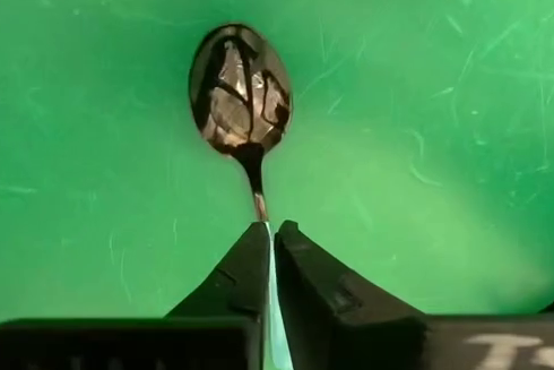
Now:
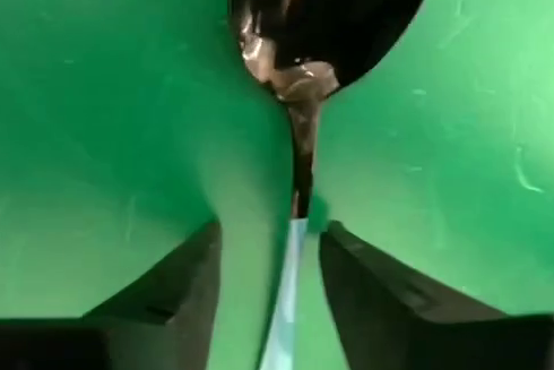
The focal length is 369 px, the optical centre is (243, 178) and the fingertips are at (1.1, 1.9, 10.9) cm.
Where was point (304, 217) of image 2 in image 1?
[266, 221]
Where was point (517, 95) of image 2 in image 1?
[392, 129]
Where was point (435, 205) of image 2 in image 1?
[360, 202]
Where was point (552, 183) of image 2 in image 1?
[443, 179]
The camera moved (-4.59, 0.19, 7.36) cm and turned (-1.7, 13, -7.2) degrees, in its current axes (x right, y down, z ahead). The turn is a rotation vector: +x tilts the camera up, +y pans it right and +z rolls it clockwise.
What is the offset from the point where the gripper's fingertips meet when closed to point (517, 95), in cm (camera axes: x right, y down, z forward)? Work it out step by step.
In image 1: (392, 129)
Lens distortion: small
Without the rotation = (392, 129) rotated by (1.7, -13, 7.2) degrees = (307, 134)
Shift in x = 307 - 517 = -210 px
Pixels from centre = 307 - 243 = 64 px
Depth = (focal length * move right - pixels from centre * move ahead) / shift = (369 * (-4.59) - 64 * 7.36) / (-210) = (-1693.71 - 471.04) / (-210) = -2164.75 / (-210) = 10.3 cm
Right of the camera = (x - centre x) * depth / focal length = (517 - 243) * 10.3 / 369 = 7.6 cm
Down from the camera = (y - centre y) * depth / focal length = (95 - 178) * 10.3 / 369 = -2.3 cm
Offset = (right, down, depth) - fingertips = (7.6, -2.3, 10.3) - (1.1, 1.9, 10.9) = (6.5, -4.2, -0.6) cm
Would the fingertips close on that exact spot? no
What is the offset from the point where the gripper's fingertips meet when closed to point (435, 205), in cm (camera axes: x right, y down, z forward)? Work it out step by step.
In image 1: (360, 202)
Lens distortion: small
Without the rotation = (360, 202) rotated by (1.7, -13, 7.2) degrees = (270, 199)
Shift in x = 270 - 435 = -165 px
Pixels from centre = 270 - 243 = 27 px
Depth = (focal length * move right - pixels from centre * move ahead) / shift = (369 * (-4.59) - 27 * 7.36) / (-165) = (-1693.71 - 198.72) / (-165) = -1892.43 / (-165) = 11.5 cm
Right of the camera = (x - centre x) * depth / focal length = (435 - 243) * 11.5 / 369 = 6.0 cm
Down from the camera = (y - centre y) * depth / focal length = (205 - 178) * 11.5 / 369 = 0.8 cm
Offset = (right, down, depth) - fingertips = (6.0, 0.8, 11.5) - (1.1, 1.9, 10.9) = (4.9, -1.1, 0.6) cm
Would the fingertips close on that exact spot? maybe
